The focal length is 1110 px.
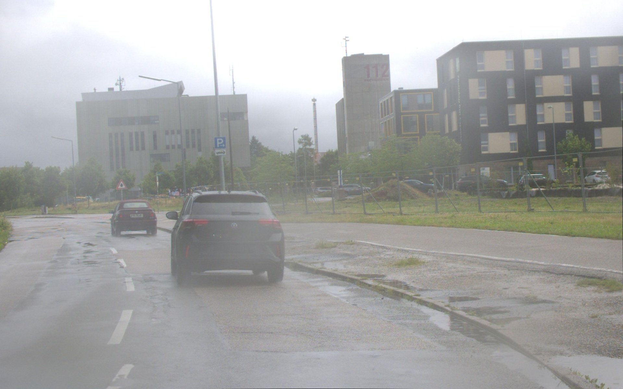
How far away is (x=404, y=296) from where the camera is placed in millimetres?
16034

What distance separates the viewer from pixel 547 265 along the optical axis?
18.1 metres

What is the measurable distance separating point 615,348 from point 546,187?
93.0 ft

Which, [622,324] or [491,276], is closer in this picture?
[622,324]

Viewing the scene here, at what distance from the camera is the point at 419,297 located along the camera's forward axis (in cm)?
1568

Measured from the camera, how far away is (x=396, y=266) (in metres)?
21.0

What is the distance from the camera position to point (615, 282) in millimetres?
15080

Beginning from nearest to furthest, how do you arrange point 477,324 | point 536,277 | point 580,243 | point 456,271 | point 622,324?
point 622,324 → point 477,324 → point 536,277 → point 456,271 → point 580,243

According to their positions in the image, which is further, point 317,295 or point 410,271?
point 410,271

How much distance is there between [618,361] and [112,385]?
13.9 feet

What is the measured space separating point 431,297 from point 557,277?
2.46 metres

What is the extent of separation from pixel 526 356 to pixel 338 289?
7566mm

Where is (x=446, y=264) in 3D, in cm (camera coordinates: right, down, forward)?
(256, 136, 2067)

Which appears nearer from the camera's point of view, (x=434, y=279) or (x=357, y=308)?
(x=357, y=308)

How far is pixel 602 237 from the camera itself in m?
22.4

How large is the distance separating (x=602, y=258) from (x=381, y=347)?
845cm

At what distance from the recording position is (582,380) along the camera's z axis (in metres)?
8.61

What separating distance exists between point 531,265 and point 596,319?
6574 millimetres

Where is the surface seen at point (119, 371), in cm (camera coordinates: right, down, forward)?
(-153, 145, 896)

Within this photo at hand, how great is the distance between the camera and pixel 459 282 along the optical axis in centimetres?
1707

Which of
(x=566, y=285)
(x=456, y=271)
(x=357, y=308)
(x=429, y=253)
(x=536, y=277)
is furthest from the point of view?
(x=429, y=253)

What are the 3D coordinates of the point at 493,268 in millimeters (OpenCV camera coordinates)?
(3196, 1350, 19266)

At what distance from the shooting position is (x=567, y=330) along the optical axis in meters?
11.3
